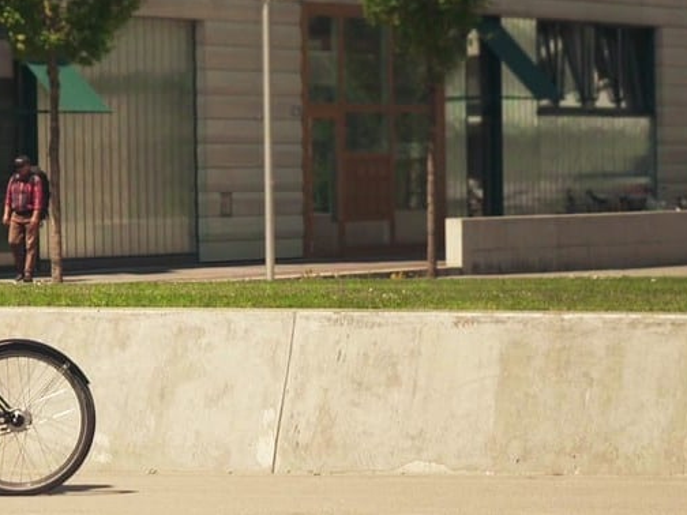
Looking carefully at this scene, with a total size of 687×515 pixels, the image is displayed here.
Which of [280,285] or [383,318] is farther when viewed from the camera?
[280,285]

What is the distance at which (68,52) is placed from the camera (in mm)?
34662

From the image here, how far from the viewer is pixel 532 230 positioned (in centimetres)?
3986

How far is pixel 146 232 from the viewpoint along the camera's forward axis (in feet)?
138

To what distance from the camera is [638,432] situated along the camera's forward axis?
1255 centimetres

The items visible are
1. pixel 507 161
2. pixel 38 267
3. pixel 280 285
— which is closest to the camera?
pixel 280 285

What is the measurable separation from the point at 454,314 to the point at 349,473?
97 cm

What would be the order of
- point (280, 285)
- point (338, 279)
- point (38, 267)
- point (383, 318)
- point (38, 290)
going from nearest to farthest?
1. point (383, 318)
2. point (38, 290)
3. point (280, 285)
4. point (338, 279)
5. point (38, 267)

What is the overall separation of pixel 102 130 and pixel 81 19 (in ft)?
22.3

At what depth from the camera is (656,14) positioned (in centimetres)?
5683

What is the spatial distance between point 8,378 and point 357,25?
36381 millimetres

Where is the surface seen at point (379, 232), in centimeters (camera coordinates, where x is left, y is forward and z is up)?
(-68, 4768, 47)

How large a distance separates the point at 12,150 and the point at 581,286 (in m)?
15.9

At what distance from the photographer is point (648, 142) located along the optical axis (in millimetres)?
56483

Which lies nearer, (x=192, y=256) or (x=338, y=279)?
(x=338, y=279)

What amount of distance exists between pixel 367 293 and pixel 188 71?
68.6 feet

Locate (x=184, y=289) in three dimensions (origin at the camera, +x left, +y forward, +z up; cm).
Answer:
(135, 2152, -27)

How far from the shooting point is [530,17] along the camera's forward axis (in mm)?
52059

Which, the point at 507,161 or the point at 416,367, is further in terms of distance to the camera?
the point at 507,161

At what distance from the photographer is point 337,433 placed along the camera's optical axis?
509 inches

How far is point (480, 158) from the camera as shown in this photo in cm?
5112

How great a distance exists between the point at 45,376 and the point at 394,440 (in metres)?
2.36

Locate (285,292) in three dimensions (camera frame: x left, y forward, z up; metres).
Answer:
(0.49, 21.71, -0.30)
